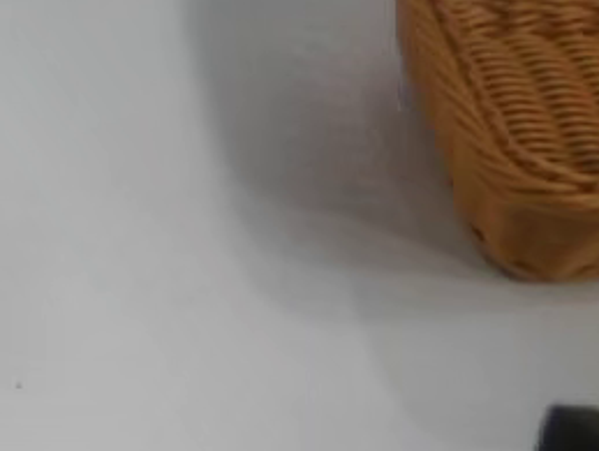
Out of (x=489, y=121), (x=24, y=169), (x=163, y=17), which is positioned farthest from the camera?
(x=163, y=17)

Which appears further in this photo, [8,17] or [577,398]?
[8,17]

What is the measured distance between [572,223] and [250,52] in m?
0.188

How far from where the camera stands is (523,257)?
17.50 inches

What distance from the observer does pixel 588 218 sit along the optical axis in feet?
1.276

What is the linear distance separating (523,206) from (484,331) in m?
0.075

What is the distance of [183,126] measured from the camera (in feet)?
1.648

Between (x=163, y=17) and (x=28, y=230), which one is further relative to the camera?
(x=163, y=17)

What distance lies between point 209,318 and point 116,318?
3.4 cm

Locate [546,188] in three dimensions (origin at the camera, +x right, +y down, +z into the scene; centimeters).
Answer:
(7.6, -1.1, 38.6)

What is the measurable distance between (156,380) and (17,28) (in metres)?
0.195

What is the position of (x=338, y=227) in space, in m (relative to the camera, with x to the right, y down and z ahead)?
(0.015, 0.001, 0.477)

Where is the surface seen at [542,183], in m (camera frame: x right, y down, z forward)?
(0.075, -0.013, 0.386)

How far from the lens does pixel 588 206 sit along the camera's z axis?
15.11 inches

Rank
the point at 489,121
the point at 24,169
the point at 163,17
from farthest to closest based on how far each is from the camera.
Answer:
the point at 163,17 > the point at 24,169 > the point at 489,121

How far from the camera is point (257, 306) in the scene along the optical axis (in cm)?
44.6

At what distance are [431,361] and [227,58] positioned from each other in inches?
6.82

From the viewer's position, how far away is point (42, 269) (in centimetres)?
44.2

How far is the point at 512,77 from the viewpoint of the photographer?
53.1cm

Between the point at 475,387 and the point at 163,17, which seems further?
the point at 163,17

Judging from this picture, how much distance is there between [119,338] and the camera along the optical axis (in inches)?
16.80

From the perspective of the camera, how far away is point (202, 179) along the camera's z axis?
19.06 inches

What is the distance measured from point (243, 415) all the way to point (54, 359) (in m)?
0.070
